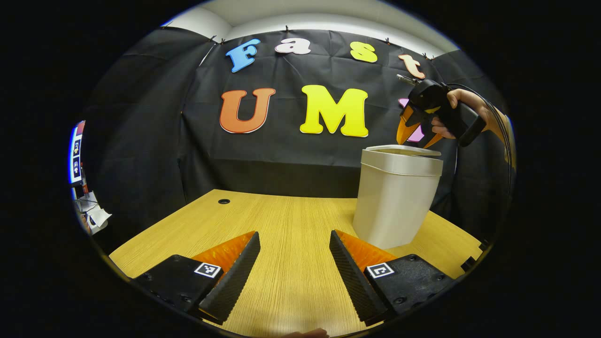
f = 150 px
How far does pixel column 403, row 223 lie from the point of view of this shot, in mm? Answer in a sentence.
In this image, the depth of pixel column 403, row 223 is roughly 278 mm.
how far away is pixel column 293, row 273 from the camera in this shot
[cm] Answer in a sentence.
The estimated depth of pixel column 293, row 273 from the camera is 23.6 cm.
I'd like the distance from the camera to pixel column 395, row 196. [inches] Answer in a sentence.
Pixel column 395, row 196 appears at a camera distance of 10.5 in.
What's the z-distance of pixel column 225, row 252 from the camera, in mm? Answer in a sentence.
Pixel column 225, row 252 sits 93 mm from the camera.
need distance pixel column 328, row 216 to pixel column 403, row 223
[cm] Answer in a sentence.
In the real scene, pixel column 328, row 216 and pixel column 403, row 223 are separated by 26.9 cm, point to point.
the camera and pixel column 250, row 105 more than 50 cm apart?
Yes
